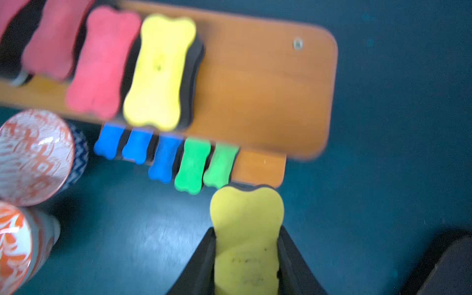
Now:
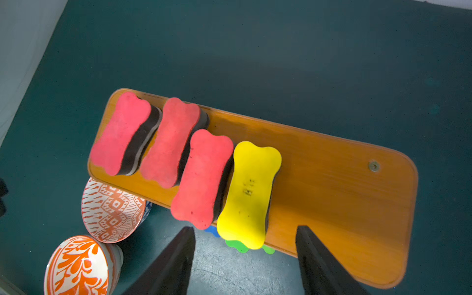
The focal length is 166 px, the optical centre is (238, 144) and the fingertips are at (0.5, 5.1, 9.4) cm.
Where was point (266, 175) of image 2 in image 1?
[178, 47]
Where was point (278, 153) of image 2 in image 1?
[192, 24]
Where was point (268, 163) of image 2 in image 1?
[180, 35]
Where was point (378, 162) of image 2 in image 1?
[301, 40]
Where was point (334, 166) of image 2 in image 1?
[260, 48]
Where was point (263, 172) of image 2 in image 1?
[175, 44]
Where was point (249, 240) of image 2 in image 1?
[161, 118]
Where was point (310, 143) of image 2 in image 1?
[234, 27]
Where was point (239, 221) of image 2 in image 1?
[149, 99]
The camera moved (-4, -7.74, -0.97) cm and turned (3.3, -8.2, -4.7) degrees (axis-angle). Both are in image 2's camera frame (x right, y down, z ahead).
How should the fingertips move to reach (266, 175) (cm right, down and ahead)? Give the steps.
Match in image 1: (178, 47)
Lens distortion: small
Corrected for the turn = (178, 47) rotated by (-3.3, 8.2, 4.7) degrees = (212, 59)
Parallax in y = 59 - 175 = -116 px
Pixels from centre = 59 - 144 = -85 px
Depth = (focal length · move down - pixels from centre · move ahead) / parallax = (166 · (-7.74) - (-85) · (-0.97)) / (-116) = (-1284.84 - 82.45) / (-116) = -1367.29 / (-116) = 11.8 cm
Right of the camera ≈ 2.0 cm
Down from the camera ≈ 2.0 cm
From the fingertips = (right, down, depth) - fingertips = (2.0, 2.0, 11.8) - (0.5, 5.1, 9.4) = (1.5, -3.1, 2.4) cm
Would the fingertips close on that exact spot? no
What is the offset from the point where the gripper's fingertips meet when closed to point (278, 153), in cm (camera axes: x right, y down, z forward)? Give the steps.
Match in image 1: (192, 24)
Lens distortion: small
Corrected for the turn = (192, 24) rotated by (-3.3, 8.2, 4.7) degrees = (227, 38)
Parallax in y = 38 - 153 = -115 px
Pixels from centre = 38 - 144 = -106 px
Depth = (focal length · move down - pixels from centre · move ahead) / parallax = (166 · (-7.74) - (-106) · (-0.97)) / (-115) = (-1284.84 - 102.82) / (-115) = -1387.66 / (-115) = 12.1 cm
Right of the camera = (x - centre x) · depth / focal length = (278 - 238) · 12.1 / 166 = 2.9 cm
Down from the camera = (y - centre y) · depth / focal length = (153 - 144) · 12.1 / 166 = 0.7 cm
From the fingertips = (right, down, depth) - fingertips = (2.9, 0.7, 12.1) - (0.5, 5.1, 9.4) = (2.4, -4.4, 2.7) cm
Would the fingertips close on that exact spot? no
